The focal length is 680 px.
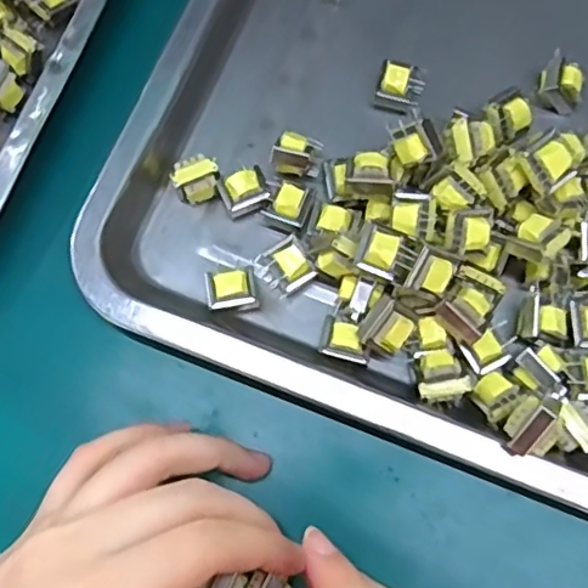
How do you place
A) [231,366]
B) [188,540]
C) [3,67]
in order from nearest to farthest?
[188,540] < [231,366] < [3,67]

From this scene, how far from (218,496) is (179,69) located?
0.600 ft

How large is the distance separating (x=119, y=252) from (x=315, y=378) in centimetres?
9.7

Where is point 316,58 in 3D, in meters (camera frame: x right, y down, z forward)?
(0.010, -0.109, 0.315)

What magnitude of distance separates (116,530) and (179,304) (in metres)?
0.102

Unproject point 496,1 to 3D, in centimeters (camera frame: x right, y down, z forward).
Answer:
(9.7, -14.0, 32.4)

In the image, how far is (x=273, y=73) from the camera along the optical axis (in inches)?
12.20

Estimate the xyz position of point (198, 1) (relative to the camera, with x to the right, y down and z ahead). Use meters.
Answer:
(-0.043, -0.132, 0.304)

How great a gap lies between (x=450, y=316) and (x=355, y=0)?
0.167 meters

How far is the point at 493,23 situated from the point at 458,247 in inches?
5.12

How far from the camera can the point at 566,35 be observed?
0.322m

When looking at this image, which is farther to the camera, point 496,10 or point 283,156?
point 496,10

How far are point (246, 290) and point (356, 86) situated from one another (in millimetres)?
114

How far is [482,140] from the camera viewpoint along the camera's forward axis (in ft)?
0.892

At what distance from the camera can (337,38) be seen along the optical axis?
1.049ft

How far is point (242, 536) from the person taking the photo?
0.707ft

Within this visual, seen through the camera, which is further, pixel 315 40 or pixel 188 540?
pixel 315 40

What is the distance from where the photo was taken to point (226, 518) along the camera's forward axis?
8.64 inches

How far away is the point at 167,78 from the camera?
0.298 meters

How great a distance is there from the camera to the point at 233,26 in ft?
1.024

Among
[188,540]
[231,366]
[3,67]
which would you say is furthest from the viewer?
[3,67]

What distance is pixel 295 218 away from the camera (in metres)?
0.282

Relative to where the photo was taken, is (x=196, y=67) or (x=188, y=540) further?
(x=196, y=67)
